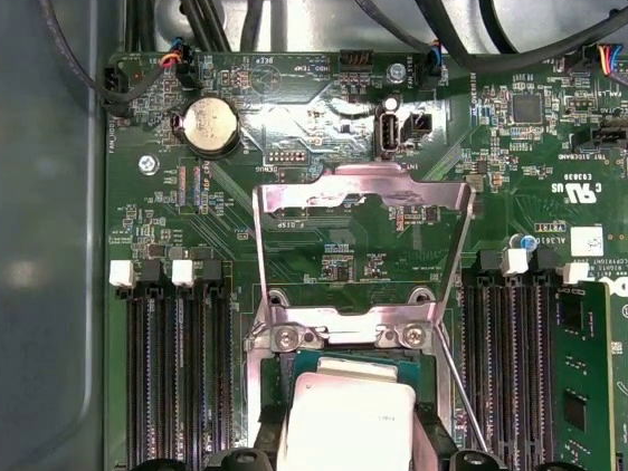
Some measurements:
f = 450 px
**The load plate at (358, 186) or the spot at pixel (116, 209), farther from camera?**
the spot at pixel (116, 209)

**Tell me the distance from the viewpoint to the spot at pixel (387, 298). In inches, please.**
6.6 inches

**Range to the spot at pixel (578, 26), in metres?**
0.189 metres

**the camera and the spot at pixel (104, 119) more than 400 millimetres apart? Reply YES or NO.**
NO

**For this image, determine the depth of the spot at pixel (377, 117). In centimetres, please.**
16.9 centimetres

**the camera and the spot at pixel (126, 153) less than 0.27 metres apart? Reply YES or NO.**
YES

